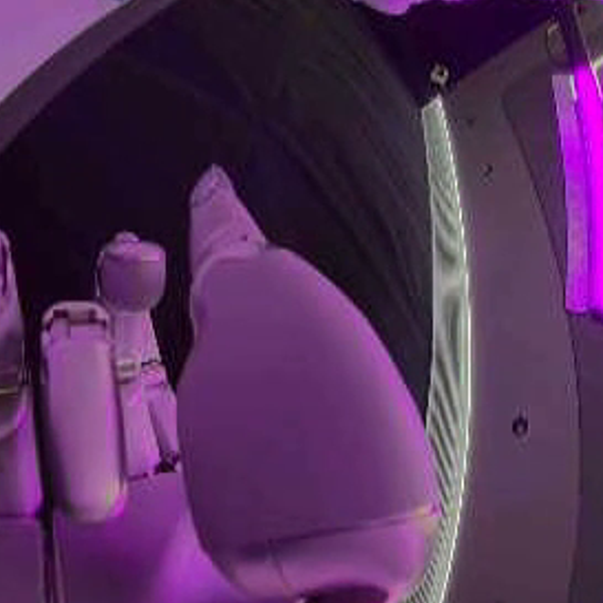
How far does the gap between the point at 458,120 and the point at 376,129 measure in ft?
4.153

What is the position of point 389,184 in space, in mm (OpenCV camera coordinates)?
(485, -481, 1547)

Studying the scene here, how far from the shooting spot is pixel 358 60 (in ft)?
5.513

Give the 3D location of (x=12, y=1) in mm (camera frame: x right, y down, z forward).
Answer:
(-176, -170, 91)

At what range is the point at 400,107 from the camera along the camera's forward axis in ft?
6.869

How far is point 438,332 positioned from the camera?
1.707 meters

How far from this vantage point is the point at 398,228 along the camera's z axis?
1.520 m

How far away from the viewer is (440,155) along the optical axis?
224.4 cm

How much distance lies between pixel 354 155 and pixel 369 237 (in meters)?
0.307

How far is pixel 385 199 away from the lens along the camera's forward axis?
4.801 feet

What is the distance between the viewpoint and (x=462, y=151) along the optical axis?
2.150m

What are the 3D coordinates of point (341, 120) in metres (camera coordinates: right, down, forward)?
(0.211, -0.646, 1.286)

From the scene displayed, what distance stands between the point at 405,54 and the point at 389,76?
463 millimetres

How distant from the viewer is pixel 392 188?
5.133ft

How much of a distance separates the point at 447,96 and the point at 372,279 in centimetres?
223.1

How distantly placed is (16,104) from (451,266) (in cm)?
207.5

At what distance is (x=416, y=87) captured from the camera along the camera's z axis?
99.52 inches
